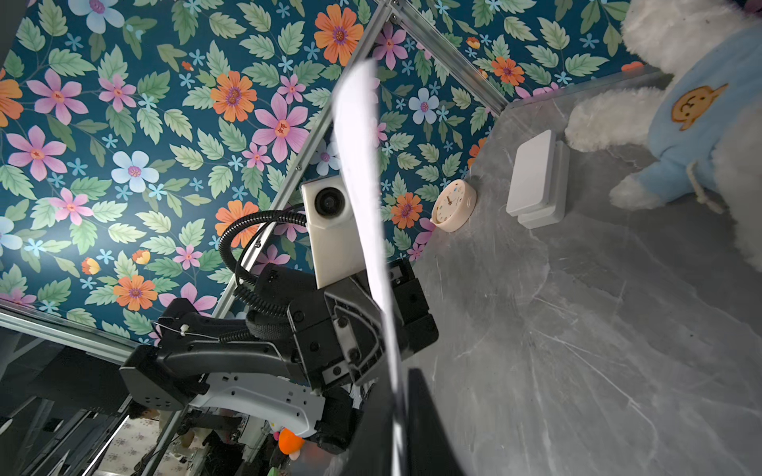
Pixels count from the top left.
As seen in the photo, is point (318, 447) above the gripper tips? no
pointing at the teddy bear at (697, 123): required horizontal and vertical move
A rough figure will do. right by 271mm and up by 63mm
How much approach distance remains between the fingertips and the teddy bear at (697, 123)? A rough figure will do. 194mm
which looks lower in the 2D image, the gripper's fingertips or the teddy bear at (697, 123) the gripper's fingertips
